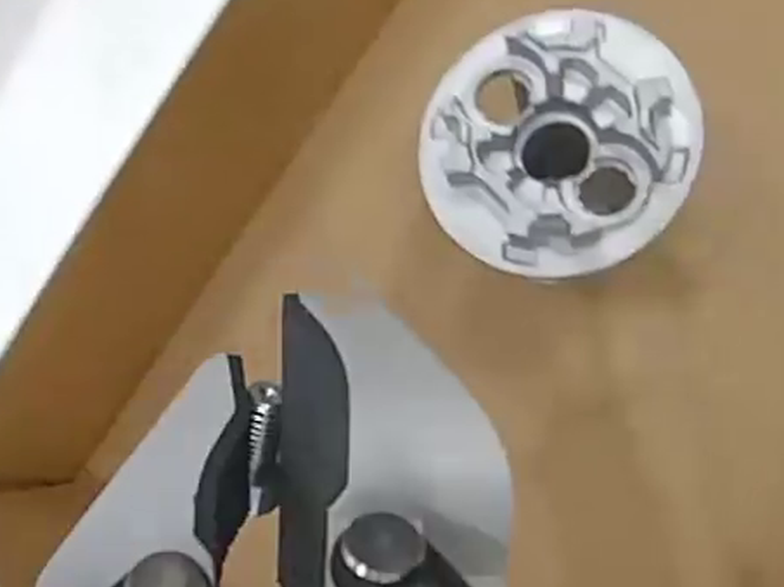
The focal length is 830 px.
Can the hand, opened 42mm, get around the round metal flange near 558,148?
Nope

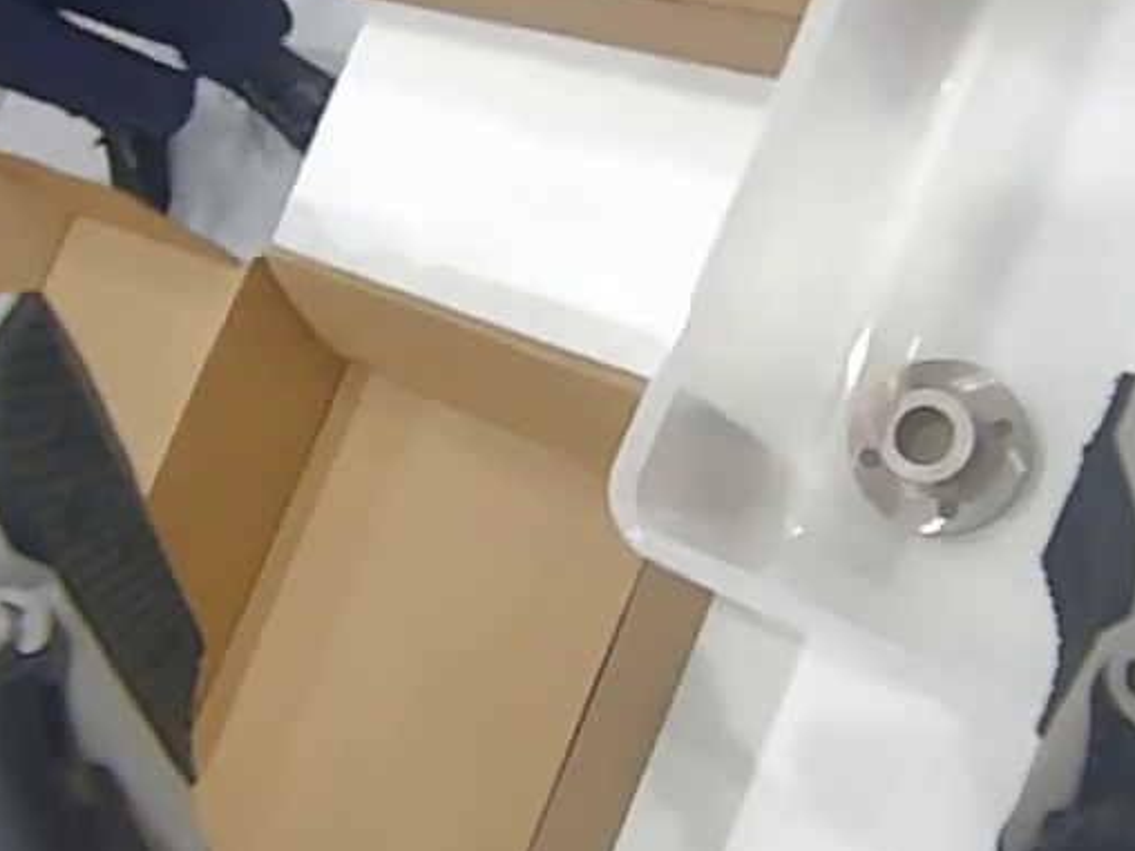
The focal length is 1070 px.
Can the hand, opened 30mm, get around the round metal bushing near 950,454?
Nope

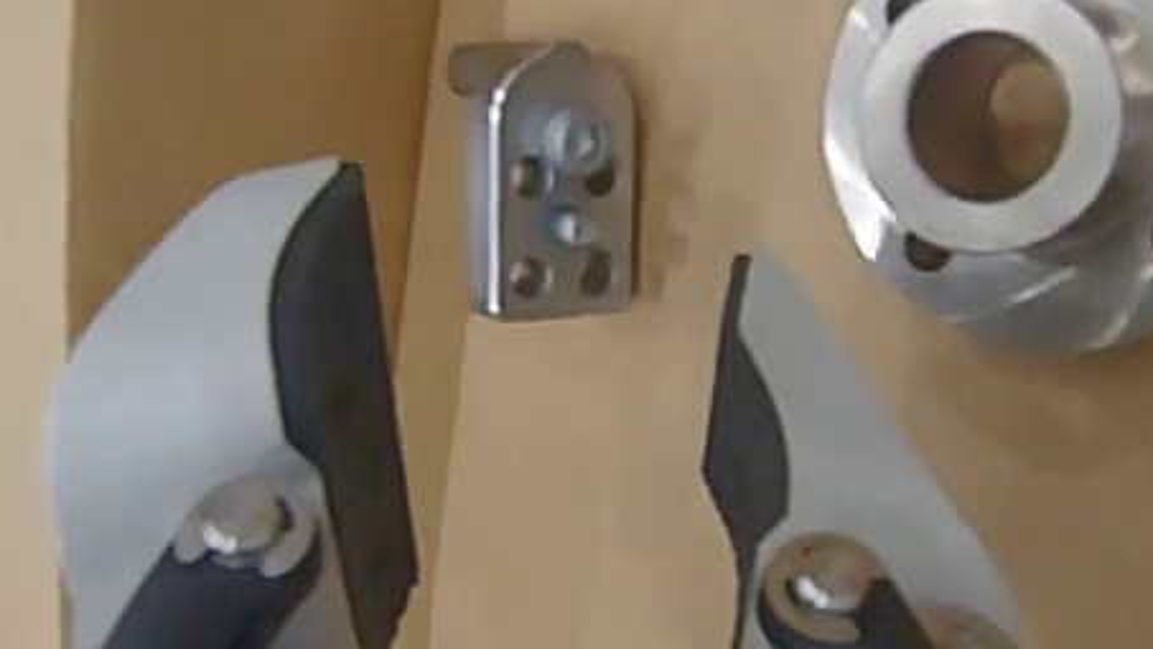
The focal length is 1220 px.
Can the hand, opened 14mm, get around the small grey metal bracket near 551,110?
Nope

